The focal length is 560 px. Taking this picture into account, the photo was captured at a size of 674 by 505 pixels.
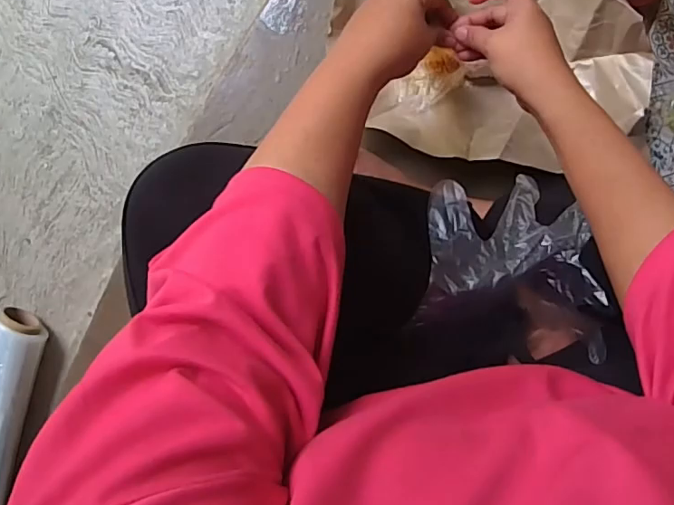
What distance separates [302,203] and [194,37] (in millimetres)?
400

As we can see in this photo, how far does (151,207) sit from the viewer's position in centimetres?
39.5

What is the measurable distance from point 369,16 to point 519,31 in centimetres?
11.0

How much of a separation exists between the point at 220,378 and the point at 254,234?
0.285 feet

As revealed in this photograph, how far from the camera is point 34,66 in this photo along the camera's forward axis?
629mm

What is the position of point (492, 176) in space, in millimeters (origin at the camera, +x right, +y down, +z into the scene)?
(153, -74, 533)

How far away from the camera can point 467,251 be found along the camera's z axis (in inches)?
18.01

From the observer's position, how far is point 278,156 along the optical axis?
13.50 inches

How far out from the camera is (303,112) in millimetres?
352

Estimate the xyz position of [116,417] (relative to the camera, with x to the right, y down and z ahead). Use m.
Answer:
(-0.098, 0.076, 0.230)

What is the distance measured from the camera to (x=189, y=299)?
291 millimetres

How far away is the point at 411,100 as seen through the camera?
565mm

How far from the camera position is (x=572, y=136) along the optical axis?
1.144 feet

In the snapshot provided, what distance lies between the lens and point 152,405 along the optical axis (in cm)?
23.2

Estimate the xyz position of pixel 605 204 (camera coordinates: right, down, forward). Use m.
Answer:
(0.180, -0.029, 0.344)
